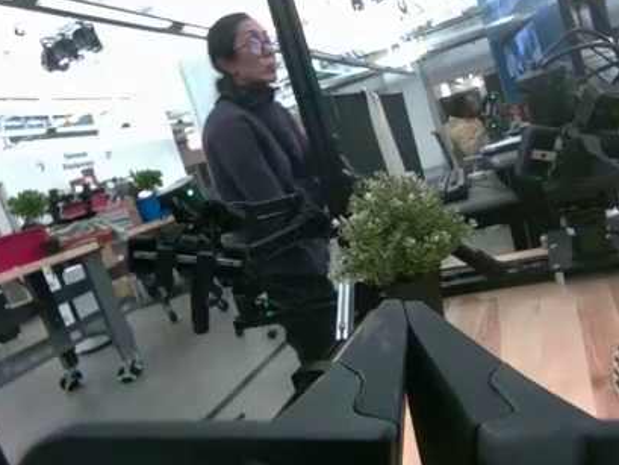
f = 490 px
Quick one: depth of the spot at (x=400, y=74)?
A: 2.34 meters B: 4.69 meters
Answer: B
the depth at the spot at (x=592, y=197)?
A: 0.63 meters B: 1.08 meters
Answer: A
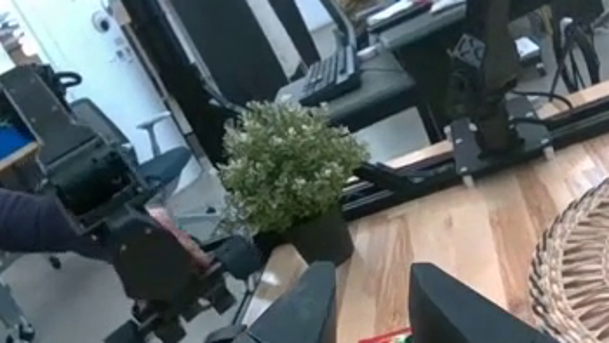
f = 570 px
Quick one: depth of the spot at (x=477, y=204)?
A: 1.06 meters B: 0.67 meters C: 1.68 meters
Answer: B
the depth at the spot at (x=439, y=211)?
A: 0.70 meters B: 1.18 meters C: 2.00 meters
Answer: A
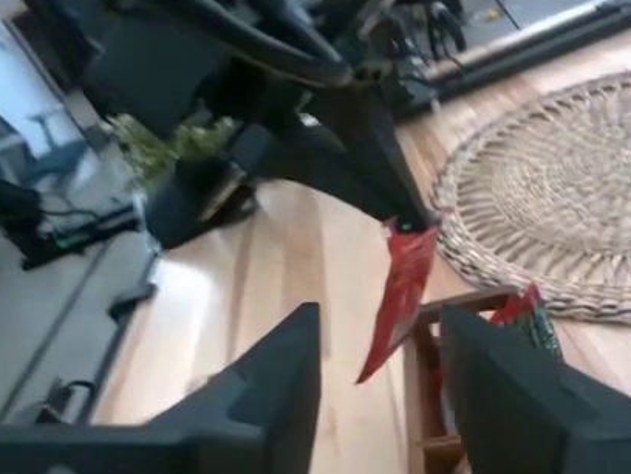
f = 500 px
Quick one: depth of the spot at (x=460, y=169)?
A: 0.81 meters B: 0.33 meters C: 0.52 meters D: 0.21 meters
Answer: C
the depth at the spot at (x=351, y=166)?
A: 0.21 meters B: 0.15 meters
Answer: A
